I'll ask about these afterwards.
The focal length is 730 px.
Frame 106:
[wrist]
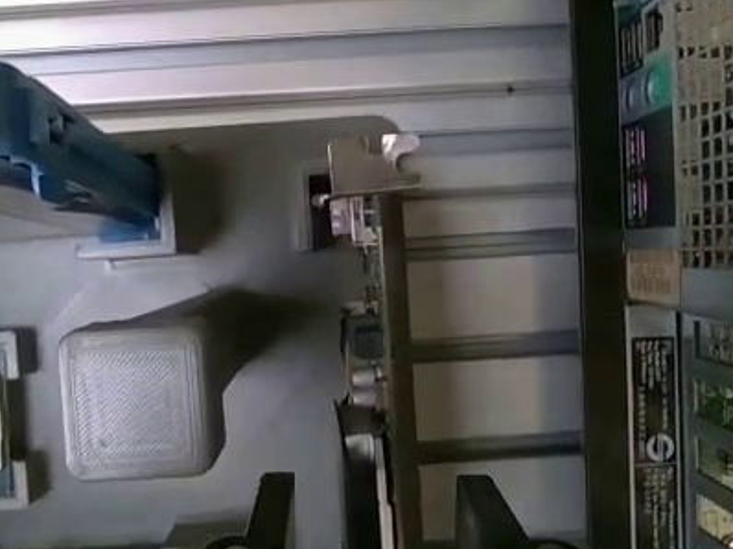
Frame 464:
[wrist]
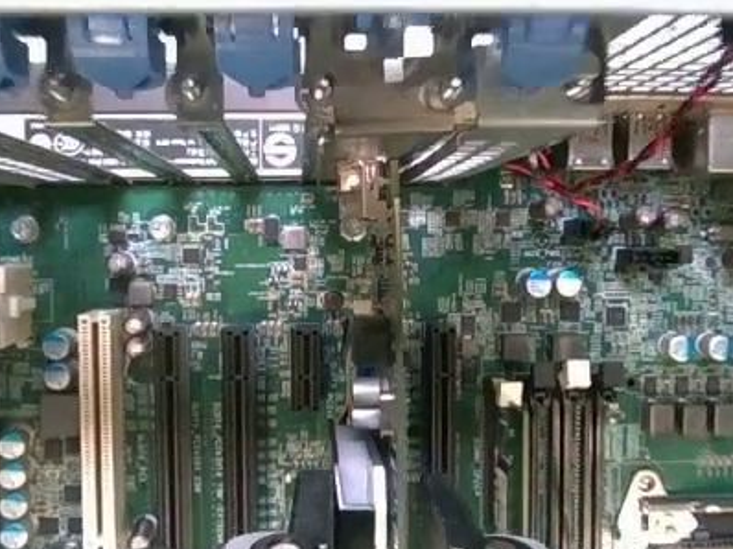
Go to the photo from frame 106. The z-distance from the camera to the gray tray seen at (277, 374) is 10.7 inches.
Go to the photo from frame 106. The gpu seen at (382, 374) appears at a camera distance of 7.9 inches.
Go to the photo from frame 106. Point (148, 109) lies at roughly 10.8 inches from the camera.
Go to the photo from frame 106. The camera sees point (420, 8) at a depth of 10.9 inches.
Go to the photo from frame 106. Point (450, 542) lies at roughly 11.1 inches from the camera.
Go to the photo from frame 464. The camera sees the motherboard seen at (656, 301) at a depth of 9.2 inches.
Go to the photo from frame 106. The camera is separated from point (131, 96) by 10.7 inches.
